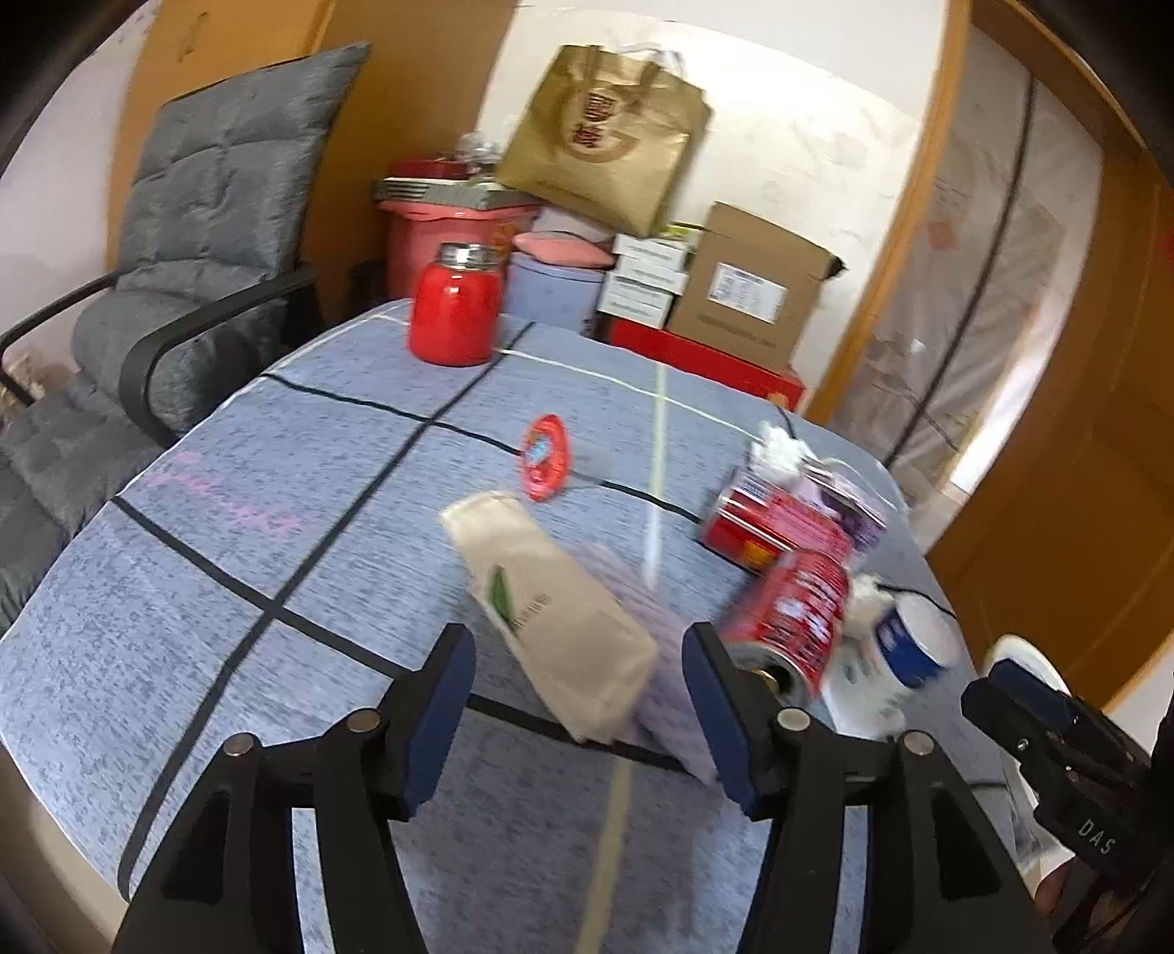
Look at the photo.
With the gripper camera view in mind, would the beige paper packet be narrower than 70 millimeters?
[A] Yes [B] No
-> A
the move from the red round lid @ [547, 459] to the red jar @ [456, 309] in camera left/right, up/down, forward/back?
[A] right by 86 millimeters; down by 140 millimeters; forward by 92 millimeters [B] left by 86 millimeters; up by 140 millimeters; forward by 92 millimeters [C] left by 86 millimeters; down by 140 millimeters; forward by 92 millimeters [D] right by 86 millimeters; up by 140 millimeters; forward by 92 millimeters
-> B
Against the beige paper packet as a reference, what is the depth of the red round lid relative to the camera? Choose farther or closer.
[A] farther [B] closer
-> A
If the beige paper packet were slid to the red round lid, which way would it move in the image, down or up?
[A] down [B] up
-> B
